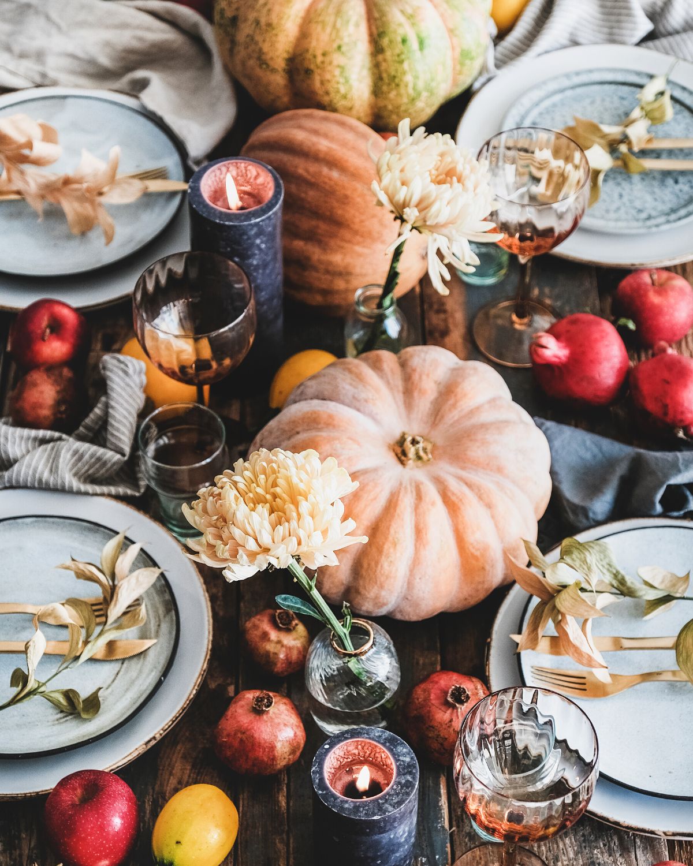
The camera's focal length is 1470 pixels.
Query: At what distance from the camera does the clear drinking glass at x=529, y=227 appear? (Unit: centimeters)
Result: 125 centimeters
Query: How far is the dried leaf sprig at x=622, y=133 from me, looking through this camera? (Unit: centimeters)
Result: 145 centimeters
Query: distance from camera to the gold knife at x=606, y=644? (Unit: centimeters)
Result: 114 centimeters
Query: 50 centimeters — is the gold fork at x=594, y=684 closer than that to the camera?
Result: no
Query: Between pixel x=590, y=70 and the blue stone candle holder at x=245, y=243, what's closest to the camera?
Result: the blue stone candle holder at x=245, y=243
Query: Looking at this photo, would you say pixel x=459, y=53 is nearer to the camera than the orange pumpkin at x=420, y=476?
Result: no
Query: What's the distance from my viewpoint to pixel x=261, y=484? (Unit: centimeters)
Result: 95 centimeters
